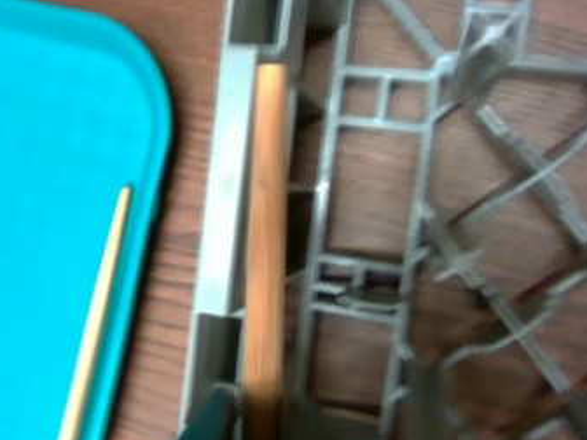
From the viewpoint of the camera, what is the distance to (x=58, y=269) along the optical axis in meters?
0.27

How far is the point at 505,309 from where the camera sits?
0.728 feet

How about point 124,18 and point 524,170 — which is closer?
point 524,170

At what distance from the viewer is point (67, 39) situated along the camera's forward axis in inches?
10.20

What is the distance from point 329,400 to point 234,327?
0.10 metres

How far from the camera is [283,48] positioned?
146 millimetres

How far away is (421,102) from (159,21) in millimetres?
121

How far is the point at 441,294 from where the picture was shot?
227 mm

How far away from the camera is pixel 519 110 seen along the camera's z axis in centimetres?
21.9

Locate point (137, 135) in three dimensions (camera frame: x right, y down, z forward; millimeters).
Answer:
(-71, -39, 254)

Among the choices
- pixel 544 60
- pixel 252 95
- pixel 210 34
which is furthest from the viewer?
pixel 210 34

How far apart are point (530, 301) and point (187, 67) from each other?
0.17m

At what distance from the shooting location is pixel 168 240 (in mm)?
253

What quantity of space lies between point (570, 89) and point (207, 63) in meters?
0.14

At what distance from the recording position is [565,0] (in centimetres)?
21.4

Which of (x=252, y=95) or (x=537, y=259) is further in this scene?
(x=537, y=259)

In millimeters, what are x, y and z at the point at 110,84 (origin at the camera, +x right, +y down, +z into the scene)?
(-84, -62, 255)

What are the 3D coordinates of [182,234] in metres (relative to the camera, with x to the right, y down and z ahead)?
(-0.050, 0.007, 0.251)

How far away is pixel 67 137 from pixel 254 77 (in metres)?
0.16

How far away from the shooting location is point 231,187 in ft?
0.44

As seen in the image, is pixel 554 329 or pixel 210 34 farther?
pixel 210 34

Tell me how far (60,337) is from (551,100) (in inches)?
9.33

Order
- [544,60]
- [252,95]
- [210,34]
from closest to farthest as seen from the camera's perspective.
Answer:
[252,95] < [544,60] < [210,34]
